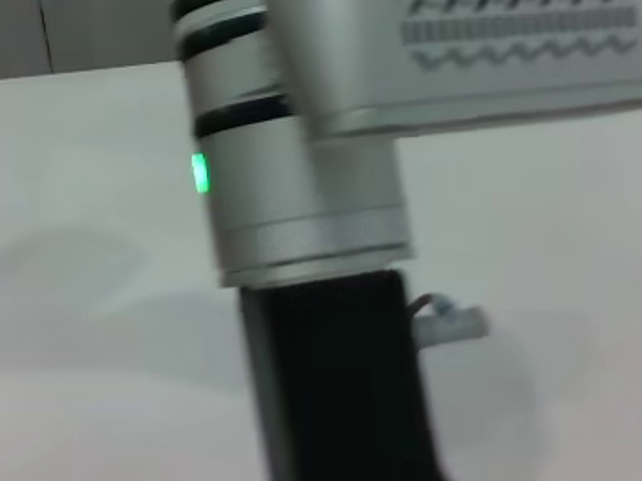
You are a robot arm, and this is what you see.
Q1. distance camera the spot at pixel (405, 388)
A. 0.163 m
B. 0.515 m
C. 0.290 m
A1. C

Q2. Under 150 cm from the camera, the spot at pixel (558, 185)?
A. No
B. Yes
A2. B

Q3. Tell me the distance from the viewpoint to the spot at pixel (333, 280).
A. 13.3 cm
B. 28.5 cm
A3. B

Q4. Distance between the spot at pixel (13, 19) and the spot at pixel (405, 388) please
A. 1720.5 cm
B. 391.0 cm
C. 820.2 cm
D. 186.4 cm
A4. D

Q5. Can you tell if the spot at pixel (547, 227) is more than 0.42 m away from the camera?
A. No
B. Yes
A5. B

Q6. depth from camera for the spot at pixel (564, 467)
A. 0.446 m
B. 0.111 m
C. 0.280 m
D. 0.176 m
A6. A

